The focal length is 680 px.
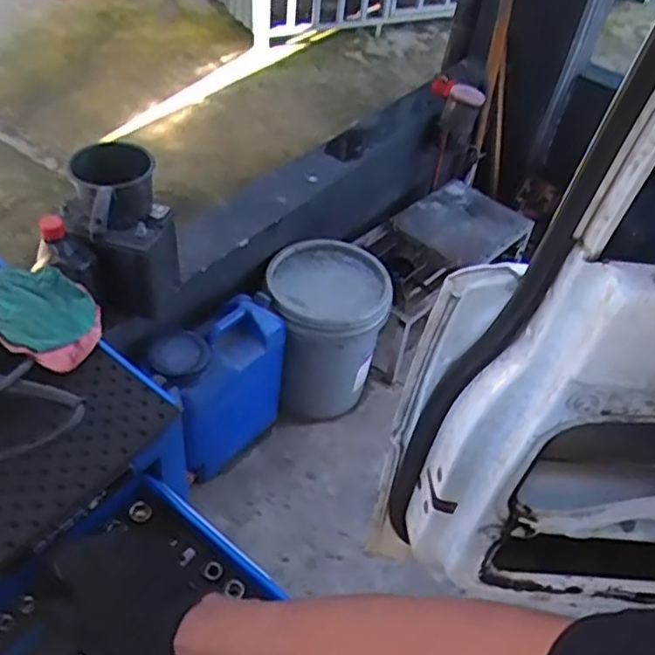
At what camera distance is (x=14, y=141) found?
2490 mm

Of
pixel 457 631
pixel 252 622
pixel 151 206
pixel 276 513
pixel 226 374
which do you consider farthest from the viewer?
pixel 276 513

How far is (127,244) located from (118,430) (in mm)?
655

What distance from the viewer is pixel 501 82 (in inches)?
76.61

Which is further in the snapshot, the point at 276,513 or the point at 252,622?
the point at 276,513

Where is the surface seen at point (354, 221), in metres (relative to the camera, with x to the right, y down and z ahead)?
(0.069, -0.274, 1.763)

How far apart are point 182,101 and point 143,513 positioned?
2353mm

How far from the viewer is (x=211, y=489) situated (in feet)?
5.110

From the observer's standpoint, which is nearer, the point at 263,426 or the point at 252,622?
the point at 252,622

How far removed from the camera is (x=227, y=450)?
5.204 feet

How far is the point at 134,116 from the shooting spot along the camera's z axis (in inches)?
102.65

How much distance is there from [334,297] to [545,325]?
104.8 centimetres

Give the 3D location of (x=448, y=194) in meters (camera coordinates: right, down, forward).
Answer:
(0.357, -0.393, 2.015)

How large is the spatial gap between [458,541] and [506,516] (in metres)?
0.073

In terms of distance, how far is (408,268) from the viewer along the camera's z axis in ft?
5.935

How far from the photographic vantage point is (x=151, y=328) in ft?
4.241

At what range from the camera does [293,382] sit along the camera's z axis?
64.78 inches

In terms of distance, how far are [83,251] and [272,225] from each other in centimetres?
49.7

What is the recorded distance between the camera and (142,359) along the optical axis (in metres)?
1.309

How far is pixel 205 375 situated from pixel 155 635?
862 mm

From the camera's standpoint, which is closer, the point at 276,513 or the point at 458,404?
the point at 458,404

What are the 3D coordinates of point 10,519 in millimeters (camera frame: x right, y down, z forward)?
(-249, 151, 539)

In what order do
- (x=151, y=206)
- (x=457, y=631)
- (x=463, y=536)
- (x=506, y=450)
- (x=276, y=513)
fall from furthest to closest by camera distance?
(x=276, y=513) → (x=151, y=206) → (x=463, y=536) → (x=506, y=450) → (x=457, y=631)
